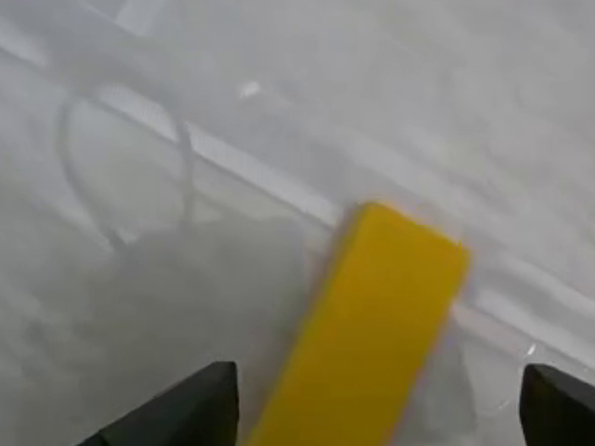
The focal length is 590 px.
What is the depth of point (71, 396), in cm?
12.9
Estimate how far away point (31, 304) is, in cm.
12.8
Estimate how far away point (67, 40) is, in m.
0.127
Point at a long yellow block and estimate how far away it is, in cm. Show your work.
Location: (338, 398)
Endpoints: (288, 364), (398, 416)
Span in pixels = √((398 − 288)² + (416 − 364)²) = 122 px
Actual span ≈ 2.6 cm
Distance from the camera = focal length × actual span ÷ span in pixels = 590 × 2.6 ÷ 122 = 12.6 cm
